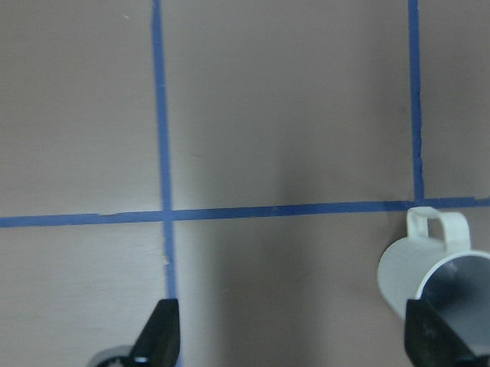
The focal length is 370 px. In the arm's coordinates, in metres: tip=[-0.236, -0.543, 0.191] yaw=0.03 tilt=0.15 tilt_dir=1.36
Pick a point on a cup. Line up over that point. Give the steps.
Cup: at (466, 284)
Where the gripper would land: (267, 242)
Gap right in the picture ≈ 0.179 m
Gap up in the picture ≈ -0.038 m
Picture right, in the arm's axes = (cos(yaw), sin(yaw)) = (cos(0.03), sin(0.03)) = (1.000, 0.030)
Picture up, in the arm's axes = (-sin(yaw), cos(yaw)) = (-0.030, 1.000)
Move = gap right * picture right + gap up * picture up = 0.179 * (1.000, 0.030) + (-0.038) * (-0.030, 1.000) = (0.180, -0.033) m
New position = tip + move = (-0.236, -0.543) + (0.180, -0.033) = (-0.056, -0.576) m
Length of the move = sqrt(0.180^2 + (-0.033)^2) = 0.183 m
Already lined up (within 0.02 m)? 0.183 >= 0.02, so no
